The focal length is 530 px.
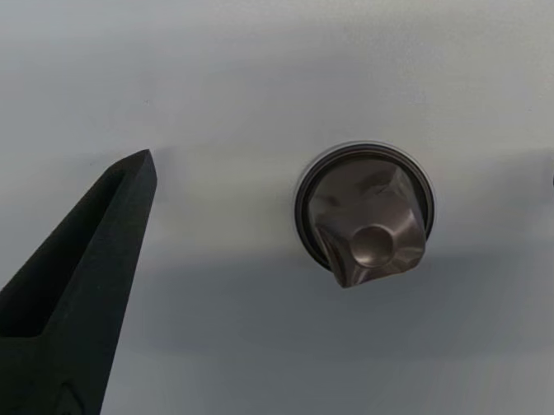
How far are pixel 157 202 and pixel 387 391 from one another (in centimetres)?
8.0

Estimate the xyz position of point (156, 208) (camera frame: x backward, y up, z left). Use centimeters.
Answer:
(-13.9, 0.0, 3.0)

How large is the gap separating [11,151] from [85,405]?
7.9 centimetres

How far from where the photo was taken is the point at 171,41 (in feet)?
0.424

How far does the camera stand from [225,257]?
140 mm

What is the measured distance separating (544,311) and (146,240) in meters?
0.107

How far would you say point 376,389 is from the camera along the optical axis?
146 millimetres

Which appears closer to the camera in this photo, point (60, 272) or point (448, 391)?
point (60, 272)

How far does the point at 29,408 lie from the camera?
68 millimetres

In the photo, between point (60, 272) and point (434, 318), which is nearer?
point (60, 272)

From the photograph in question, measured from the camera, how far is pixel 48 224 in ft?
0.465

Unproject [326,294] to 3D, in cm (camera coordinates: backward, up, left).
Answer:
(-14.1, -2.3, -1.3)

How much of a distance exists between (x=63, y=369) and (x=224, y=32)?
0.084 metres

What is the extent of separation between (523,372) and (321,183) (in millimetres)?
78

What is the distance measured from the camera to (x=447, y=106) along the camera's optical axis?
0.128 meters

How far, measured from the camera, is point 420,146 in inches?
5.12

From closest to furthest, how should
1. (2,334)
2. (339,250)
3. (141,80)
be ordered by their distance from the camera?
(2,334)
(339,250)
(141,80)

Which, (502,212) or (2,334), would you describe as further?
(502,212)

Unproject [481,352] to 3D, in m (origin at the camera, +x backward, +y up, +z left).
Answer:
(-0.141, -0.040, -0.056)

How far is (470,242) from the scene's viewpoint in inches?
5.30

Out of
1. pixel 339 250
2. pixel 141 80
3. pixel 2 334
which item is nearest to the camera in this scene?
pixel 2 334

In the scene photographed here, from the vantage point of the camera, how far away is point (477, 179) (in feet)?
0.430
